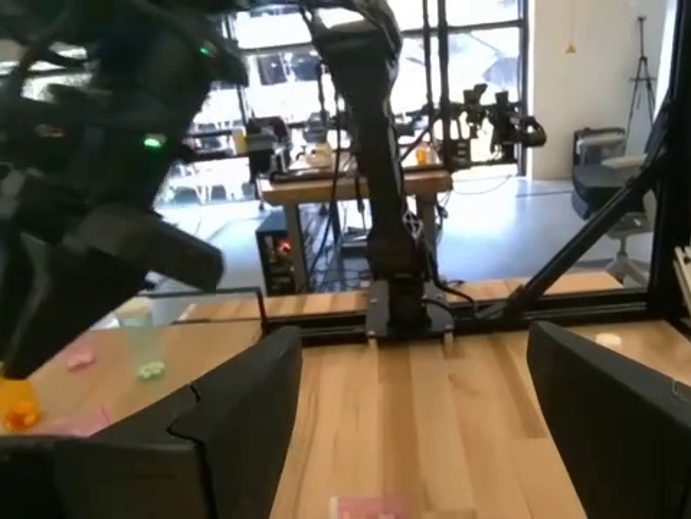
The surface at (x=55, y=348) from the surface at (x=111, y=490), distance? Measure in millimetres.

About 229 millimetres.

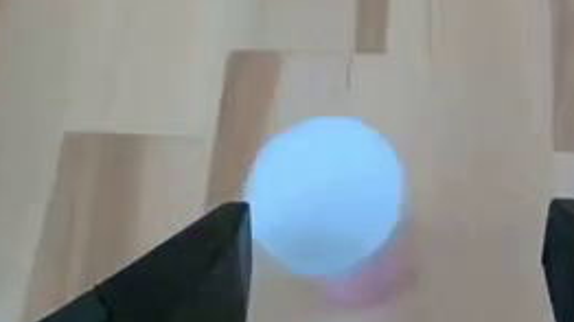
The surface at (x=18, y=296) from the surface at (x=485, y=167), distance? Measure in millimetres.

About 122 millimetres.

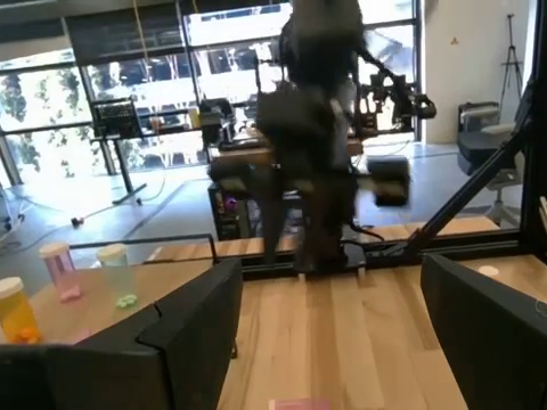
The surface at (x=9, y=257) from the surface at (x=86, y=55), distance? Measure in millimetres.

About 2391 millimetres.

